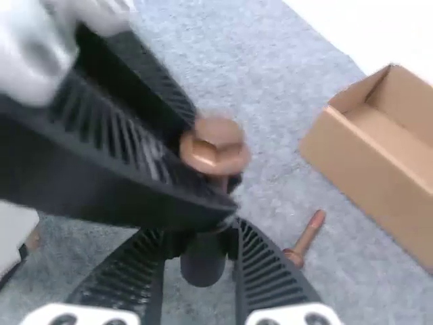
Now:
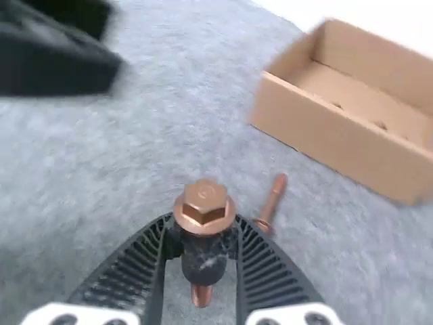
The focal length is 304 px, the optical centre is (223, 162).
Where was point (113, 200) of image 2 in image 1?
hidden
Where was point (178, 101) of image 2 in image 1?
[233, 113]
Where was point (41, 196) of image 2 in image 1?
hidden
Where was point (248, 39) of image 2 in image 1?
[310, 68]
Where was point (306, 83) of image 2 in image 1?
[361, 125]
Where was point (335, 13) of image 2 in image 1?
[401, 64]
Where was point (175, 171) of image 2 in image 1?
hidden
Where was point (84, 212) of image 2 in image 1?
hidden
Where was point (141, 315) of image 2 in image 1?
on the gripper
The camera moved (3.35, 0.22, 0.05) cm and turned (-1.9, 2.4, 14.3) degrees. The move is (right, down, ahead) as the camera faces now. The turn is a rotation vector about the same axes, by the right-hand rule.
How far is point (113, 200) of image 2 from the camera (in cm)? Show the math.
Match in image 1: hidden, so can't triangulate
Estimated depth ≈ 26.4 cm
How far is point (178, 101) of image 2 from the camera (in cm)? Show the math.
Match in image 1: (233, 113)
Lens distortion: small
With the camera's turn undone = (233, 113) rotated by (1.9, -2.4, -14.3) degrees = (207, 103)
Disparity in x = 207 - 178 = 29 px
Pixels from centre = 207 - 223 = -16 px
Depth = (focal length × move right - pixels from centre × move ahead) / disparity = (304 × 3.35 - (-16) × 0.05) / 29 = (1018.4 - (-0.8)) / 29 = 1019.2 / 29 = 35.1 cm
